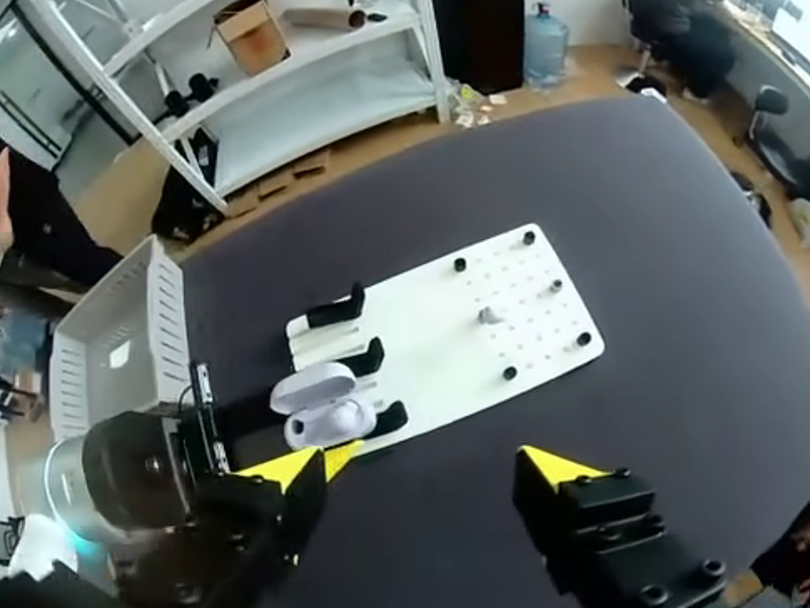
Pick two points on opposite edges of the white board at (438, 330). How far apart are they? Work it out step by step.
Actual size ≈ 16.0 cm
Endpoints: (413, 269), (473, 414)
Size in the image = sqrt((473 - 413)^2 + (414 - 269)^2) = 157 px
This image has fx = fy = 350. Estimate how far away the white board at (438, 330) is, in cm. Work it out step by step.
Distance from the camera = focal length * actual size / size in the image = 350 * 16.0 / 157 = 35.7 cm
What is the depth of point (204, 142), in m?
1.377
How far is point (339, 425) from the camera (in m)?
0.175
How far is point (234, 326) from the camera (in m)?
0.385
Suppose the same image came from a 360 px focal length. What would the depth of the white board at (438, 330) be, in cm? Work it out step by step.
Distance from the camera = focal length * actual size / size in the image = 360 * 16.0 / 157 = 36.7 cm
